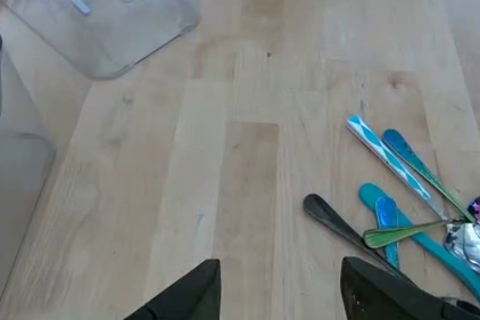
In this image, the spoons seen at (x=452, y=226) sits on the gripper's right.
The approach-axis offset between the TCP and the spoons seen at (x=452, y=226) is 169 mm.
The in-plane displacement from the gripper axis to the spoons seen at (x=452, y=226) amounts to 153 mm right and 58 mm down.
